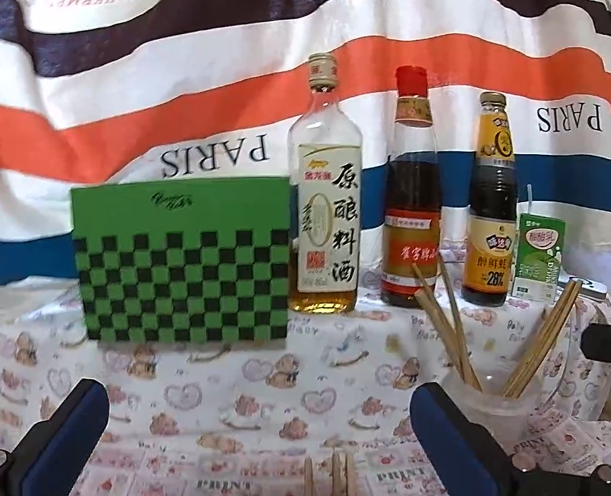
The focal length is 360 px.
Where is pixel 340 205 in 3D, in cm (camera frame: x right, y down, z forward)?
(3.3, -4.0, 33.2)

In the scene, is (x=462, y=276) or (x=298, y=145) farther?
(x=462, y=276)

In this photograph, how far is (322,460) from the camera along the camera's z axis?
1.062ft

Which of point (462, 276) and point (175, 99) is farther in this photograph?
point (462, 276)

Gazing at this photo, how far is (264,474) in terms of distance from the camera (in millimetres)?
297

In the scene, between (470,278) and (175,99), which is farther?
(470,278)

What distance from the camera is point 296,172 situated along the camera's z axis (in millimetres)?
330

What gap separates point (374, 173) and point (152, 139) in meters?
0.231

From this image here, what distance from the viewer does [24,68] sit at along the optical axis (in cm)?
23.8

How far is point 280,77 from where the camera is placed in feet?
1.269

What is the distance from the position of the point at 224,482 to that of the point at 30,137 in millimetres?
385

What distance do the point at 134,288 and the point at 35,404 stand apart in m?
0.198

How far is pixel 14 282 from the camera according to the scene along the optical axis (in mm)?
289

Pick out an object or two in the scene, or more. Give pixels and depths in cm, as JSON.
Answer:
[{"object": "striped cloth", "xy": [118, 82], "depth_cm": 28.2}]

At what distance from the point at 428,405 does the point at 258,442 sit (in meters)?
0.291

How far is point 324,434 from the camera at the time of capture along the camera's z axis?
1.126 feet

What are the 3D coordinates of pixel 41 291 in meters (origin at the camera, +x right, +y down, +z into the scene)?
(-0.283, 0.043, 0.310)

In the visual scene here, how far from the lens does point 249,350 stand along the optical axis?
30.8cm
